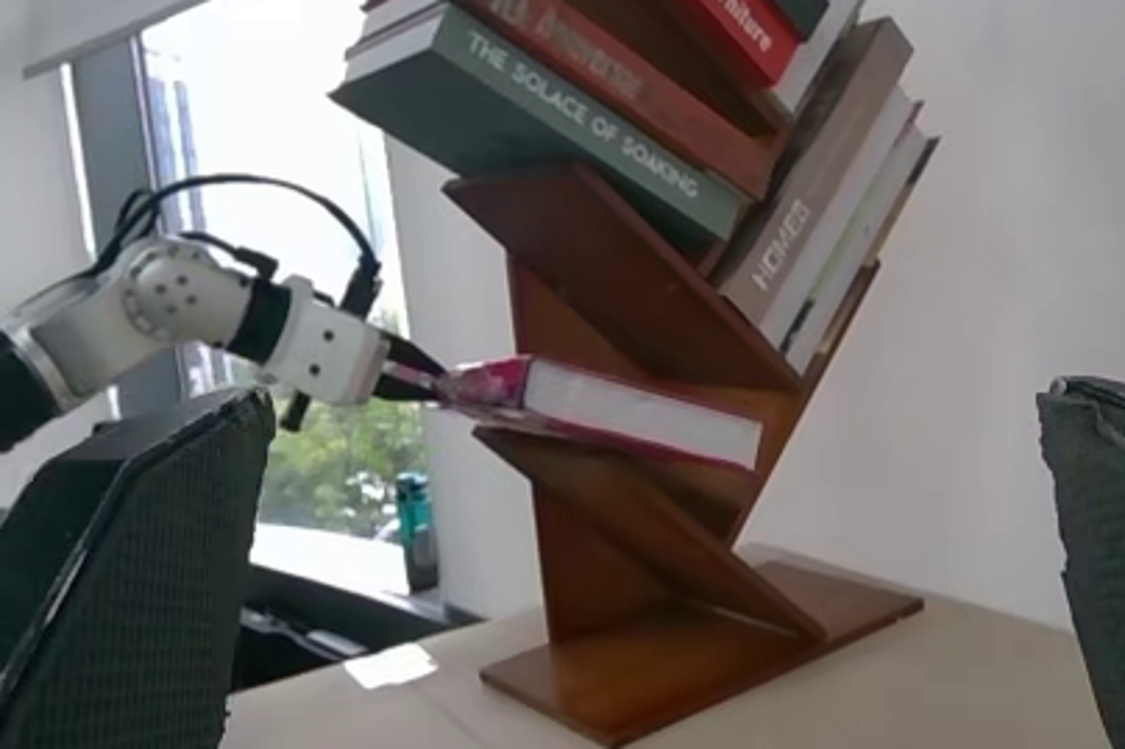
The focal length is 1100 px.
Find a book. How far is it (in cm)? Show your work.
Position in the image: (614, 402)
Endpoints: (443, 378), (760, 437)
Span in pixels = √((760 - 443)² + (437 - 378)²) = 322 px
Physical span ≈ 17.9 cm
Depth = focal length × physical span / span in pixels = 1100 × 17.9 / 322 = 61.1 cm
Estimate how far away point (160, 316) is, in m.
0.548
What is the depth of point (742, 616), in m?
0.772
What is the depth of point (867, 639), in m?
0.725
